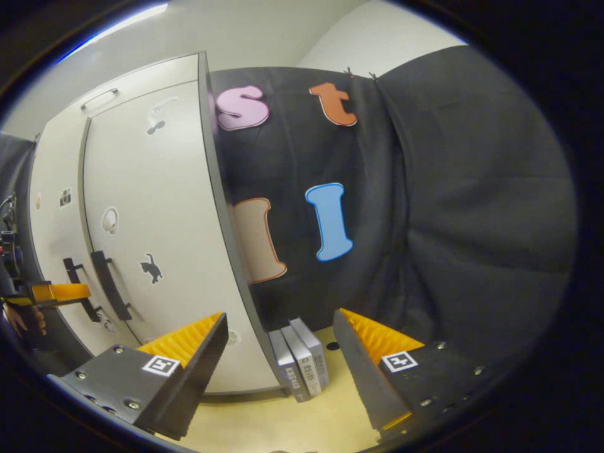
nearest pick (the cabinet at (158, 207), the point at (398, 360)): the point at (398, 360)
